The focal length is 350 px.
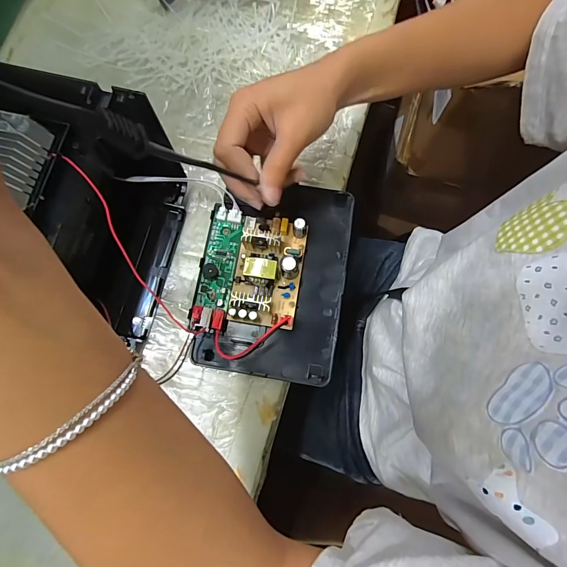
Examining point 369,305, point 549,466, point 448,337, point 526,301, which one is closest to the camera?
point 549,466

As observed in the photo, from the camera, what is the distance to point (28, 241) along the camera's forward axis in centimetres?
11.9

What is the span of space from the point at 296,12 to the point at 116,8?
0.210 m

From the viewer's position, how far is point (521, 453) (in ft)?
0.605

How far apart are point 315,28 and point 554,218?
0.341m

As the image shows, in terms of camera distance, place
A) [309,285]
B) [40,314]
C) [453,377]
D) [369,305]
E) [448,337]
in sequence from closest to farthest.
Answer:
[40,314] → [453,377] → [448,337] → [309,285] → [369,305]

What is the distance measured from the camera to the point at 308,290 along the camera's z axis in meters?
0.328

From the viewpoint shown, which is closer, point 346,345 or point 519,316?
point 519,316

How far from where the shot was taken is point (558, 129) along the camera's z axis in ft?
0.984

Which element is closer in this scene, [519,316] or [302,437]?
[519,316]

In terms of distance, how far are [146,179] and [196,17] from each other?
226 mm

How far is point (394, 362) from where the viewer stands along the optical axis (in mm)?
400

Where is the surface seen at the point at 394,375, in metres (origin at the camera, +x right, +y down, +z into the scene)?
(0.127, 0.104, 0.399)

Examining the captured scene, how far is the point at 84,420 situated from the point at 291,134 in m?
0.226

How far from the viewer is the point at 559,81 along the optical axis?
290 mm

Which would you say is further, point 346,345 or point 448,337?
point 346,345

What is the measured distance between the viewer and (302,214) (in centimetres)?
35.0

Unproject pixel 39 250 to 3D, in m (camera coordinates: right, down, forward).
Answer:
(-0.085, -0.012, 0.122)

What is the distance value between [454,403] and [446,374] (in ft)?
0.101

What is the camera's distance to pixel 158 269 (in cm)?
34.5

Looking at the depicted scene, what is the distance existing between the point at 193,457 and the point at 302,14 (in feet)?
1.541

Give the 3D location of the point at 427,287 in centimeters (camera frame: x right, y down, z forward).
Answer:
(13.4, 0.4, 32.7)

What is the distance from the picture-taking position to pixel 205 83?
39.2 cm
